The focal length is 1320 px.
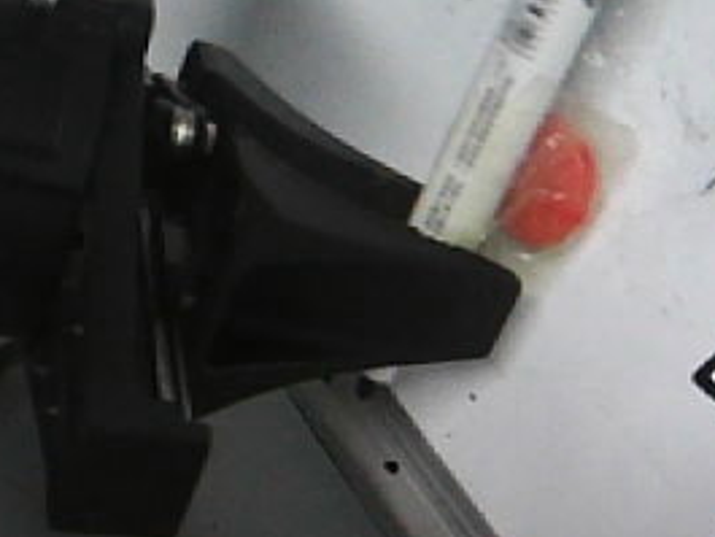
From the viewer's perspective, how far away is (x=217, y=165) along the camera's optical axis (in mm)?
244

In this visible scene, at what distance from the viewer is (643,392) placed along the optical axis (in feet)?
0.862

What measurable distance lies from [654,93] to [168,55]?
161mm

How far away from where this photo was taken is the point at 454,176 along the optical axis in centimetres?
27.6

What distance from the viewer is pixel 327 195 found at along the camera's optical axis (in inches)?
10.20

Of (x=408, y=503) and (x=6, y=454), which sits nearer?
(x=408, y=503)

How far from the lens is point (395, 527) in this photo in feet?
0.990

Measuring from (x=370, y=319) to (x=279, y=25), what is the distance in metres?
0.113

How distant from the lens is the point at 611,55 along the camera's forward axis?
272mm

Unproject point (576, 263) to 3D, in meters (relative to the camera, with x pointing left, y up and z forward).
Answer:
(-0.046, 0.001, 0.276)

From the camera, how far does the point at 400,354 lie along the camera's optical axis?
0.888 feet

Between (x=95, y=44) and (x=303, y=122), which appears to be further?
(x=303, y=122)

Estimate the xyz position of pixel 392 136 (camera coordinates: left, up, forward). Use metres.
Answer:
(-0.008, 0.031, 0.315)

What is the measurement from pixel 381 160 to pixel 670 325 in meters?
0.089

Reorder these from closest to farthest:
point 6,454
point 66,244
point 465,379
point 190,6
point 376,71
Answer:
point 66,244
point 465,379
point 376,71
point 190,6
point 6,454

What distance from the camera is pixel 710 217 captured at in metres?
0.254

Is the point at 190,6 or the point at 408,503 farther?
the point at 190,6

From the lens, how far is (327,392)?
0.321 meters

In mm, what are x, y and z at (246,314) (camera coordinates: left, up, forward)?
(20, -9, 250)

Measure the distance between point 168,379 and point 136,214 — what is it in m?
0.029

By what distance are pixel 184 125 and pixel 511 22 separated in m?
0.069

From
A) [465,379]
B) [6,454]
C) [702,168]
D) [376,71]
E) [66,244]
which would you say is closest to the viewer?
[66,244]

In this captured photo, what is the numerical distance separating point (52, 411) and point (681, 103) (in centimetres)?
13.4
